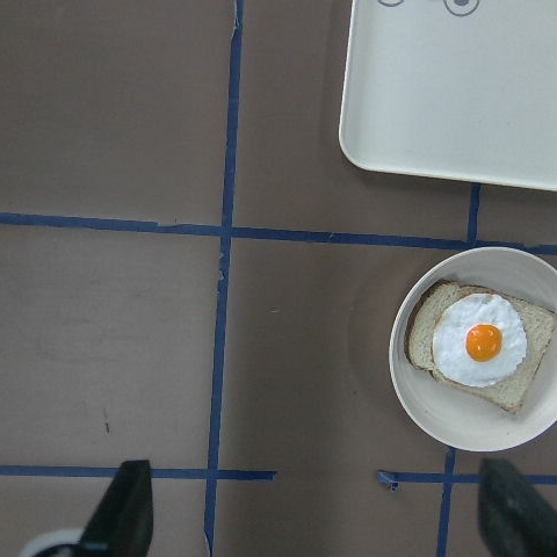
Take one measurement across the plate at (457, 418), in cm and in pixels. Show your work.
Physical size ≈ 20.0 cm
Opposite edges: (488, 247), (488, 450)
Apparent size = 450 - 247 = 203 px
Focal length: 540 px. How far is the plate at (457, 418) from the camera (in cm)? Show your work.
Distance from the camera = focal length * physical size / apparent size = 540 * 20.0 / 203 = 53.2 cm
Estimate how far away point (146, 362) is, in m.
0.52
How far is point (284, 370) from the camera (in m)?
0.53
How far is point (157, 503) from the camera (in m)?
0.53
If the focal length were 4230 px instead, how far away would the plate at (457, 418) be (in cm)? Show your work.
Distance from the camera = focal length * physical size / apparent size = 4230 * 20.0 / 203 = 416.7 cm
